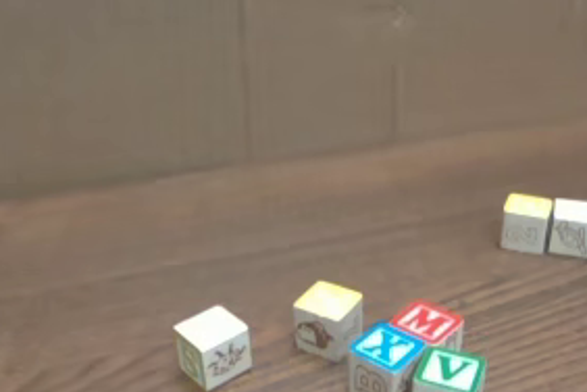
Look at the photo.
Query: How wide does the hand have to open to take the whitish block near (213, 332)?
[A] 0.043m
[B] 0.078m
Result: [A]
